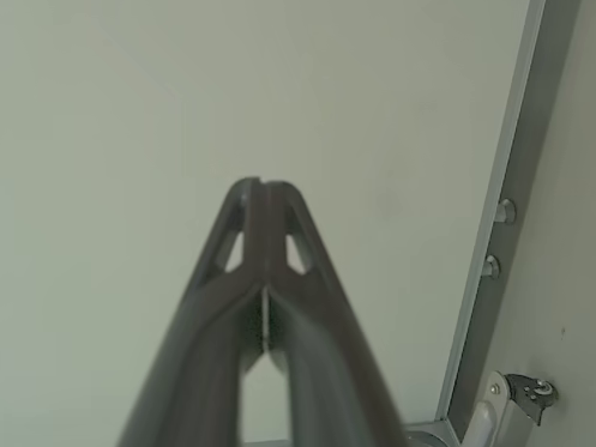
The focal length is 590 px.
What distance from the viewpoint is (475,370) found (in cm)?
104.4

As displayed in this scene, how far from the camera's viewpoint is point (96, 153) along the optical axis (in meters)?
0.682

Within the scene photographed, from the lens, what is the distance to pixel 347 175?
0.761m

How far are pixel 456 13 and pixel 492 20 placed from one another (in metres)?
0.045

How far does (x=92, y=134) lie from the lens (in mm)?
668

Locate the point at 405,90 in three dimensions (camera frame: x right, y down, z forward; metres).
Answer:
(0.129, -0.160, 0.708)

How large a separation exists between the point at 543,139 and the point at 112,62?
0.578 meters

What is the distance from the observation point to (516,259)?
91.8 centimetres

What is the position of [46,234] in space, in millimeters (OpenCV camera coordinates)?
(-319, 15, 727)

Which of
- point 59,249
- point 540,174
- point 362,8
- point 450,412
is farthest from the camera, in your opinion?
point 450,412

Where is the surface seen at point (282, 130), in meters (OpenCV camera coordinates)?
(-0.019, -0.113, 0.710)

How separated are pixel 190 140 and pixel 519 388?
542mm

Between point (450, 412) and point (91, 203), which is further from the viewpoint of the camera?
point (450, 412)

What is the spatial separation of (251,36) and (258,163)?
16.2 centimetres

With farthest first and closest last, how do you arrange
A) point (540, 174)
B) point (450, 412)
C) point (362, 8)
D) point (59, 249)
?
1. point (450, 412)
2. point (540, 174)
3. point (59, 249)
4. point (362, 8)

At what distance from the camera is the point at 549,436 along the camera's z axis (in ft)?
2.851

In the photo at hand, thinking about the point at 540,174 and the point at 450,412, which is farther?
the point at 450,412

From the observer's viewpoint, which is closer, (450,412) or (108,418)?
(108,418)

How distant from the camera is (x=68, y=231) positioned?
2.401 feet

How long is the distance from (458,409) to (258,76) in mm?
705

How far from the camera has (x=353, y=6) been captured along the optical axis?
2.103 feet

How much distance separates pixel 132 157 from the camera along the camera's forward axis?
693 mm

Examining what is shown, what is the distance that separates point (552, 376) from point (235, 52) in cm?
60.7
